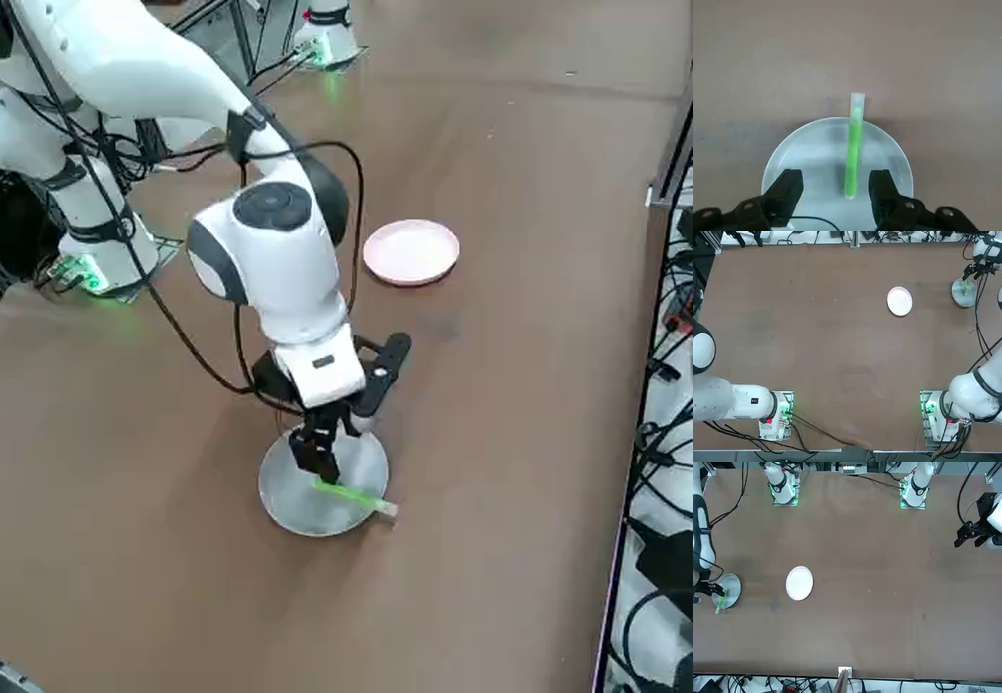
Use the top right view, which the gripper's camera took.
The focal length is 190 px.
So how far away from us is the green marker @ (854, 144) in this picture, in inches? 8.8in.
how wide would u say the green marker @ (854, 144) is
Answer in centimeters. 1.6cm.
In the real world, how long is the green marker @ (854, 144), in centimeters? 13.5cm.
